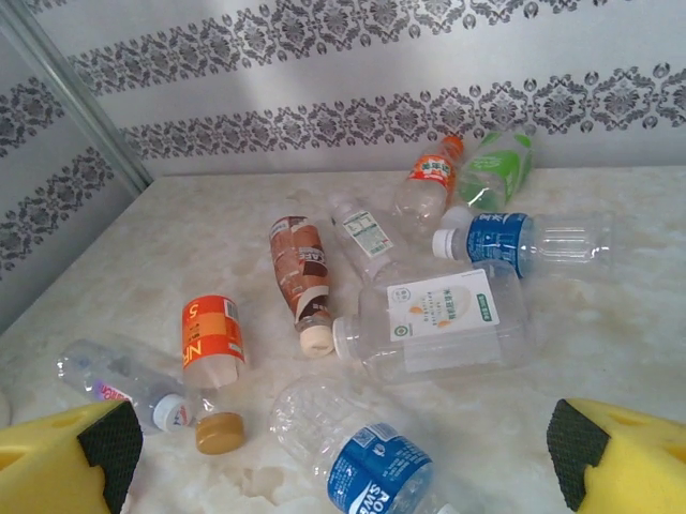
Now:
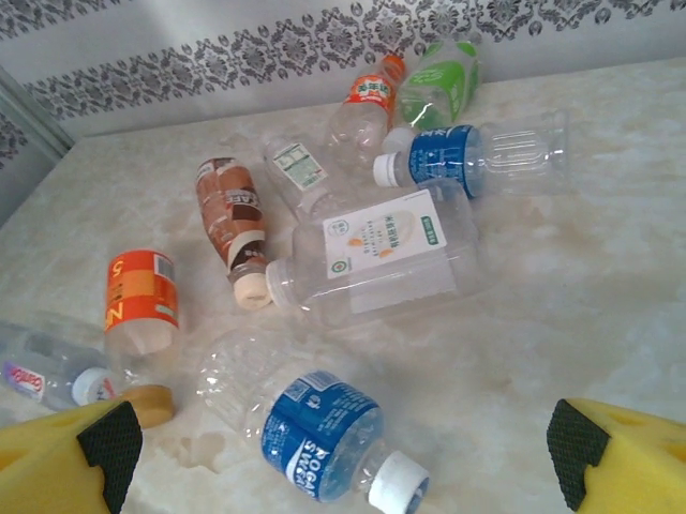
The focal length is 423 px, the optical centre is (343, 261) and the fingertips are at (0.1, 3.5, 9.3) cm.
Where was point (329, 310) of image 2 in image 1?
[385, 366]
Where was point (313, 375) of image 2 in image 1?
[377, 426]
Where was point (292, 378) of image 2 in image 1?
[358, 426]
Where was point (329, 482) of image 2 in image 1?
out of view
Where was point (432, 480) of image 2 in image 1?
out of view
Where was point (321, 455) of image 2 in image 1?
[384, 498]
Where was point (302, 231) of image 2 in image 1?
[368, 294]
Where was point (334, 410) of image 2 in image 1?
[397, 460]
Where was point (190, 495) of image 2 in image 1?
out of view
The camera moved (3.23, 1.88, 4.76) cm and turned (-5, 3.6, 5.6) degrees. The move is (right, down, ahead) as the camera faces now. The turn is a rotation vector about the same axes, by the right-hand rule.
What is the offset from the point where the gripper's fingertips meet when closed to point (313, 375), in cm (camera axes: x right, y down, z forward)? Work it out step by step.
In image 1: (377, 426)
Lens distortion: small
With the camera's turn undone = (377, 426) rotated by (5, -3.6, -5.6) degrees = (363, 382)
Parallax in x = 363 - 313 = 50 px
Pixels from centre = 363 - 343 = 20 px
Depth = (focal length × move right - pixels from centre × move ahead) / parallax = (423 × 3.23 - 20 × 4.76) / 50 = (1366.29 - 95.2) / 50 = 1271.09 / 50 = 25.4 cm
Right of the camera = (x - centre x) × depth / focal length = (313 - 343) × 25.4 / 423 = -1.8 cm
Down from the camera = (y - centre y) × depth / focal length = (375 - 261) × 25.4 / 423 = 6.8 cm
Offset = (right, down, depth) - fingertips = (-1.8, 6.8, 25.4) - (0.1, 3.5, 9.3) = (-1.9, 3.3, 16.1) cm
If I closed now, would that point be between the fingertips? no
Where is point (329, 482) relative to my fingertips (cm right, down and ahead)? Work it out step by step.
In image 1: out of view, so can't triangulate
Depth ≈ 22.2 cm
Right of the camera = (x - centre x) × depth / focal length = (329 - 343) × 22.2 / 423 = -0.7 cm
Down from the camera = (y - centre y) × depth / focal length = (482 - 261) × 22.2 / 423 = 11.6 cm
Offset = (right, down, depth) - fingertips = (-0.7, 11.6, 22.2) - (0.1, 3.5, 9.3) = (-0.8, 8.1, 12.9) cm
If I closed now, would that point be between the fingertips? no
